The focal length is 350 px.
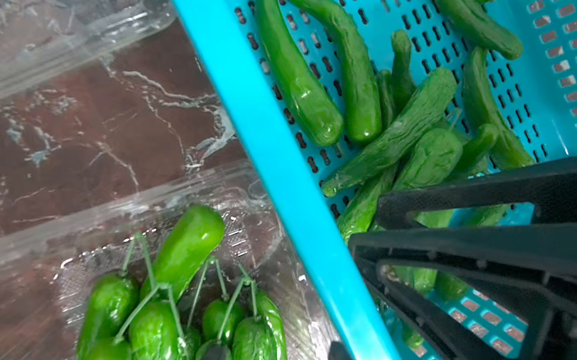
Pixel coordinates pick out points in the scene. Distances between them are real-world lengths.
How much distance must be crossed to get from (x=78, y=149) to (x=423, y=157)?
18.7 centimetres

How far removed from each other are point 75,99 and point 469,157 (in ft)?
0.740

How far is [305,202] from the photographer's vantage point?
0.325 feet

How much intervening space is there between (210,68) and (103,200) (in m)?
0.119

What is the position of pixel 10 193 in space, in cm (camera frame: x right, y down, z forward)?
(-13.7, 0.6, 16.4)

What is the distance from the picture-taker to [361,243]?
14.8cm

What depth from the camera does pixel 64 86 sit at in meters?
0.171

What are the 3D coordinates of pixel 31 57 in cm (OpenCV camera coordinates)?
(-13.0, -5.8, 16.6)

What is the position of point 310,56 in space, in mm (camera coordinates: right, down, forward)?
(13, -70, 205)

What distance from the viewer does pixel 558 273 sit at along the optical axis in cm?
10.1

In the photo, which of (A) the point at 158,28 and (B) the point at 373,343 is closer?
(B) the point at 373,343

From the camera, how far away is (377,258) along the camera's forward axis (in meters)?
0.148

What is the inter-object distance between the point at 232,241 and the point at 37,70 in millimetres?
131

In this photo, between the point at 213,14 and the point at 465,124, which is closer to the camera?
the point at 213,14

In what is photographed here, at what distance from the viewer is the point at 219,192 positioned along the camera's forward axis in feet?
0.635

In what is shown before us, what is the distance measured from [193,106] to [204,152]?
2.5 centimetres

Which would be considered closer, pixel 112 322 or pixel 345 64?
pixel 112 322

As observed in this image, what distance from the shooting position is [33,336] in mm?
168

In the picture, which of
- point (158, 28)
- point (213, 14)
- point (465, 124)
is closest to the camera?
point (213, 14)

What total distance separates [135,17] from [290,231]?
15.2cm

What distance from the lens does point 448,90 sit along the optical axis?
0.685 feet

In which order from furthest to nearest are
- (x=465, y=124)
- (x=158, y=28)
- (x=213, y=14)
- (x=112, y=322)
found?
(x=465, y=124) → (x=158, y=28) → (x=112, y=322) → (x=213, y=14)

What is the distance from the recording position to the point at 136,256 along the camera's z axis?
0.181 m
